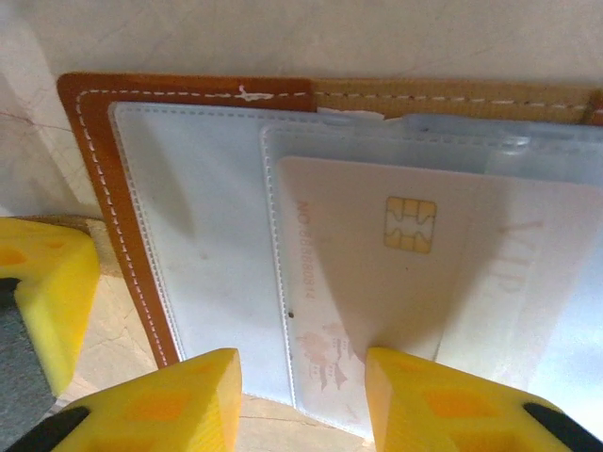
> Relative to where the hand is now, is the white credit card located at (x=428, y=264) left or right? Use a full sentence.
Measured against the claw, the white credit card lies right.
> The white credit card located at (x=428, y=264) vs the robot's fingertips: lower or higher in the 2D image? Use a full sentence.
In the 2D image, the white credit card located at (x=428, y=264) appears higher than the robot's fingertips.
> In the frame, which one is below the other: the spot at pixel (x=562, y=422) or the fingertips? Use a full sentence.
In the frame, the spot at pixel (x=562, y=422) is below the fingertips.
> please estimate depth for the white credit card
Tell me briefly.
The white credit card sits 8.0 centimetres from the camera.
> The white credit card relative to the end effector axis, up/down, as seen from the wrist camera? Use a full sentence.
In the gripper's frame, the white credit card's up/down displacement from the approach line is 3.0 centimetres up.
